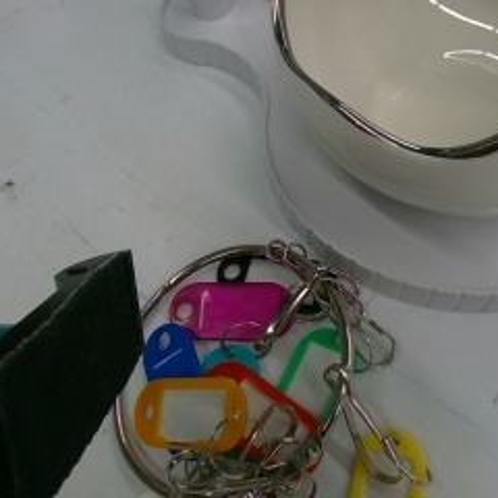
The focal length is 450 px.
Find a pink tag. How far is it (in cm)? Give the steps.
Position in the image: (229, 310)
Edges: (171, 311), (279, 311)
Span in the image = 279 - 171 = 108 px
Real span ≈ 4.2 cm
Distance = focal length * real span / span in the image = 450 * 4.2 / 108 = 17.5 cm
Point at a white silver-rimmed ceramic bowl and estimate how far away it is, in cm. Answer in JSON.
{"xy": [490, 106], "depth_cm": 18.8}
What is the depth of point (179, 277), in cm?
17.9
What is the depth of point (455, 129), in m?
0.187
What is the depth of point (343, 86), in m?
0.178
